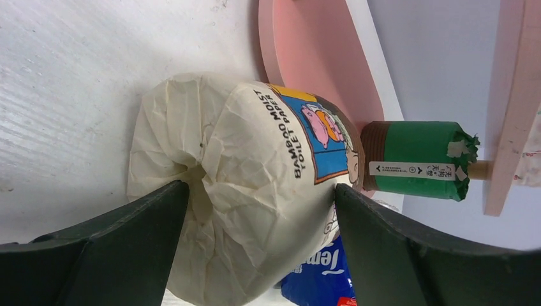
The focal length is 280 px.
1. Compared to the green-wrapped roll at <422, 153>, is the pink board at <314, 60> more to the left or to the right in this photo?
left
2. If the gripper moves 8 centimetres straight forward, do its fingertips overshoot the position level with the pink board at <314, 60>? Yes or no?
no
